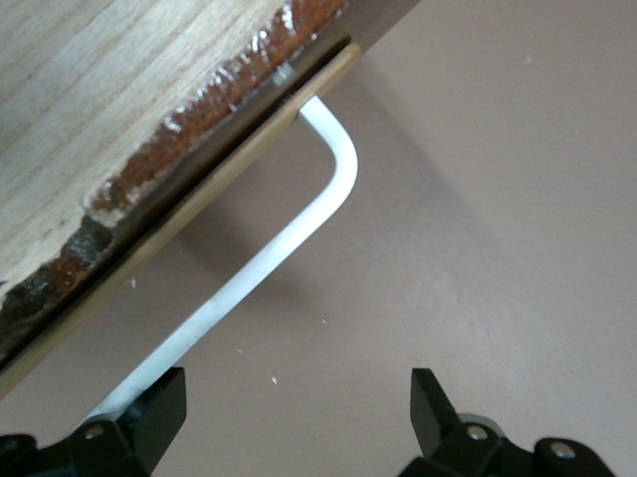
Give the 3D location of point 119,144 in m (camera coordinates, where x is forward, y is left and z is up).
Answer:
(0.143, 0.075, 0.037)

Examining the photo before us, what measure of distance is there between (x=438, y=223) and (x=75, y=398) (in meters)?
0.285

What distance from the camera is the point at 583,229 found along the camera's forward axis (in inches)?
11.29

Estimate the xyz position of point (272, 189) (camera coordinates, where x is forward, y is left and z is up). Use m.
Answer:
(0.268, 0.034, 0.037)

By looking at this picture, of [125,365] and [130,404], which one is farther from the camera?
[125,365]

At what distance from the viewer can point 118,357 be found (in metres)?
0.268

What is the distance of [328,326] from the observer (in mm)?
277

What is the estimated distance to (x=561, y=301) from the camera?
28.9 centimetres

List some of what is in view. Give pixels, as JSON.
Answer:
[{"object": "handle", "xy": [299, 224]}]

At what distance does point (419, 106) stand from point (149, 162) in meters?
0.220

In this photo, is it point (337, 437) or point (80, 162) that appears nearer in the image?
point (80, 162)

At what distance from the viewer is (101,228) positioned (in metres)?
0.105

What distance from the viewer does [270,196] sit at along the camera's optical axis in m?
0.268

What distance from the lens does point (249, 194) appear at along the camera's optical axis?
0.267m

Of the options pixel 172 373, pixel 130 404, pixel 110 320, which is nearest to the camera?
pixel 130 404

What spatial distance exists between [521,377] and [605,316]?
0.080 meters

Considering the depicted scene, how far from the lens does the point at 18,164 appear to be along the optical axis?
0.473 ft

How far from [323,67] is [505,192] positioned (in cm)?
20.8
